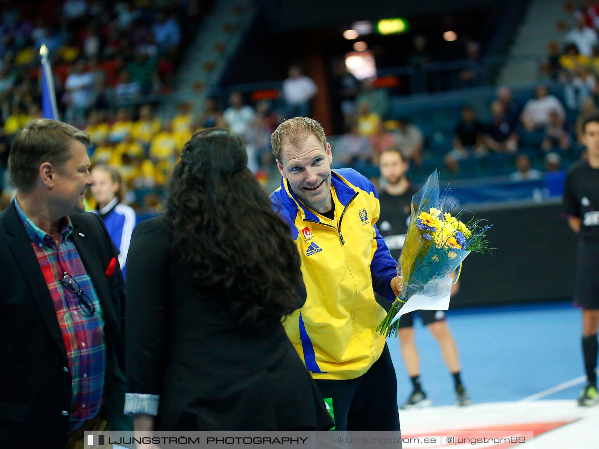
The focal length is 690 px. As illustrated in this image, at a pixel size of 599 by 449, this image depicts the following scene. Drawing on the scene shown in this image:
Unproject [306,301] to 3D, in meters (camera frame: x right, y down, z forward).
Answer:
(0.03, 0.32, 2.88)

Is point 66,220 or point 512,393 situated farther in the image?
point 512,393

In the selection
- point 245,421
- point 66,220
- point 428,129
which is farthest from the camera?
point 428,129

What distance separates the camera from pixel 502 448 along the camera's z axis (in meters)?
4.34

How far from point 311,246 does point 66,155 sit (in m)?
1.05

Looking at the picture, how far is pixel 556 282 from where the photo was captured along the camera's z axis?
31.2 ft

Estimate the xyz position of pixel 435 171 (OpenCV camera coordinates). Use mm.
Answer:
(581, -225, 2946)

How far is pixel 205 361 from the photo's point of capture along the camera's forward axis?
80.7 inches

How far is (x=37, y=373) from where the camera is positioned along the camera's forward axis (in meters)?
2.40

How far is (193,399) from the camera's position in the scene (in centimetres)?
202

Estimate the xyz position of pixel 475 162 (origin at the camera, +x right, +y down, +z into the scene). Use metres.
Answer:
(3.13, -1.10, 12.23)

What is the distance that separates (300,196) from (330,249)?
273mm

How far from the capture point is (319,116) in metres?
19.3

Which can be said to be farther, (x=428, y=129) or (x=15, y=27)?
(x=15, y=27)

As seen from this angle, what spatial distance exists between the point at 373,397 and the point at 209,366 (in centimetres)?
127

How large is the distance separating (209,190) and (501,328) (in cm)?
737

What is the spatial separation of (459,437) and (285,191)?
2587 mm

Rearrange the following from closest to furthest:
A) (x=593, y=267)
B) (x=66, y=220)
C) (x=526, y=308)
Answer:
1. (x=66, y=220)
2. (x=593, y=267)
3. (x=526, y=308)

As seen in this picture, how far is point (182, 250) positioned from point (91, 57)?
1787 centimetres

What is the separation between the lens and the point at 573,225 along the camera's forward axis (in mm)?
5857

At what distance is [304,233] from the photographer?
2969mm

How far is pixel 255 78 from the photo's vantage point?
18.8 m

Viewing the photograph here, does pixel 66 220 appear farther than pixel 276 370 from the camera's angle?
Yes
